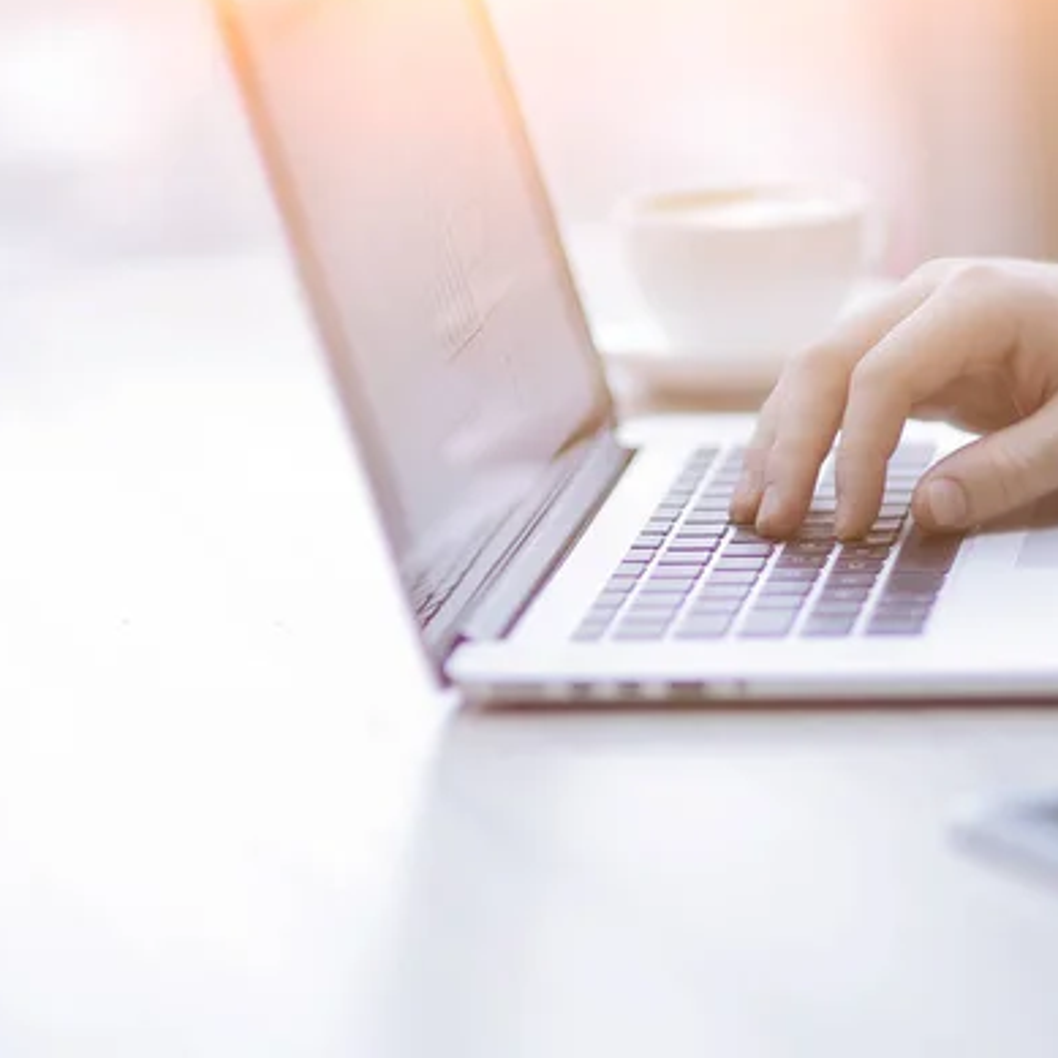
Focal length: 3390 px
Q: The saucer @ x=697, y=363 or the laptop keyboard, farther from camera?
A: The saucer.
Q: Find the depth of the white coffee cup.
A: ~1.40 meters.
